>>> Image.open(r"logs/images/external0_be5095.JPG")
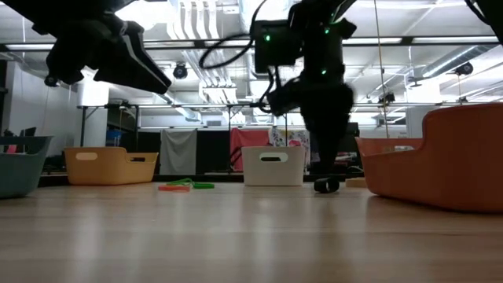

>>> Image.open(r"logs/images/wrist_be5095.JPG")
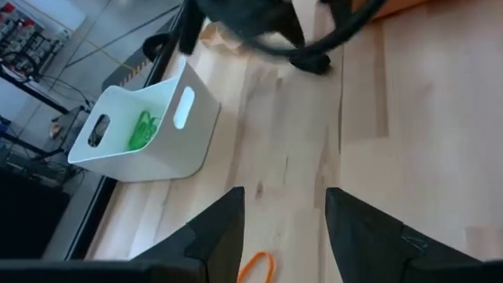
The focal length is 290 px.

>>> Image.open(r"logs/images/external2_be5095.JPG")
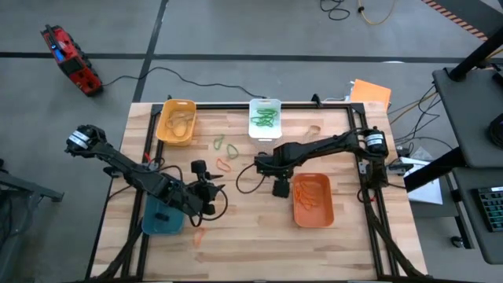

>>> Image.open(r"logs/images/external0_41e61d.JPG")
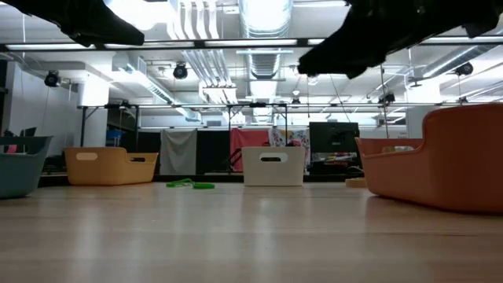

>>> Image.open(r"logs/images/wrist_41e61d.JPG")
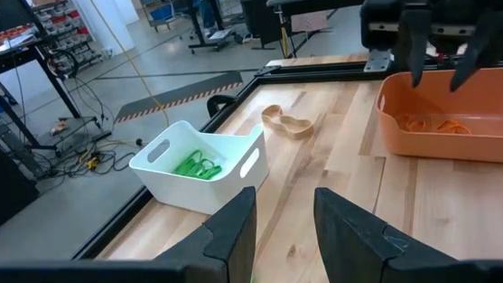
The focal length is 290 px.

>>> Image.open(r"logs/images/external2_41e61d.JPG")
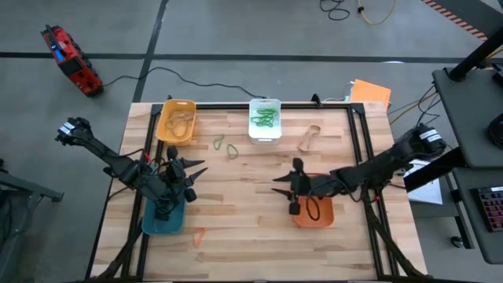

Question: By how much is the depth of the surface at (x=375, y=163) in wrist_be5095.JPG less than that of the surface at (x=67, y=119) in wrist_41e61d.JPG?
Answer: 303.9cm

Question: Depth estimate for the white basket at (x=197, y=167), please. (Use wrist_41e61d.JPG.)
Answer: 53.9cm

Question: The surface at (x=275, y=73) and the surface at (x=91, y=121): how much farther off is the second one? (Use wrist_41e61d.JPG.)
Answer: 239.3cm

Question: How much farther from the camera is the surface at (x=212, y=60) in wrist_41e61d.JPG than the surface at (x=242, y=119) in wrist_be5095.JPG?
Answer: 379.1cm

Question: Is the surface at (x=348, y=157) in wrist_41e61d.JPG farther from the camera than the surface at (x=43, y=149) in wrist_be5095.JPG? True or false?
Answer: False

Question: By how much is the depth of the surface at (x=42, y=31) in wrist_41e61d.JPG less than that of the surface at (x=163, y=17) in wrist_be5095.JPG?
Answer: 73.7cm

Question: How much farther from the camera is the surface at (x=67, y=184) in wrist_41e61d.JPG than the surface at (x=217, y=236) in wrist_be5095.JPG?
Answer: 233.3cm

